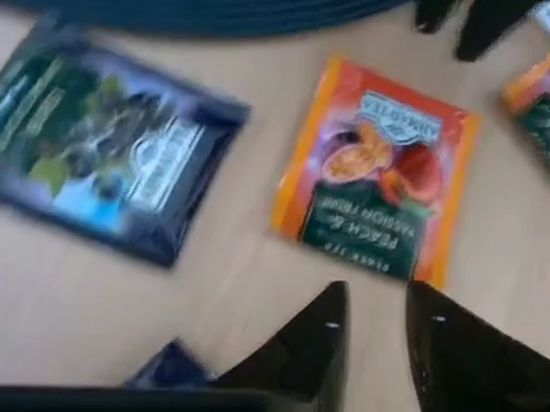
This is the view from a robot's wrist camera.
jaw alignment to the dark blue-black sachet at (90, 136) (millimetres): 88 to the left, then 33 up
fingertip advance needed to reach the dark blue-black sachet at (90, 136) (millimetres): 49
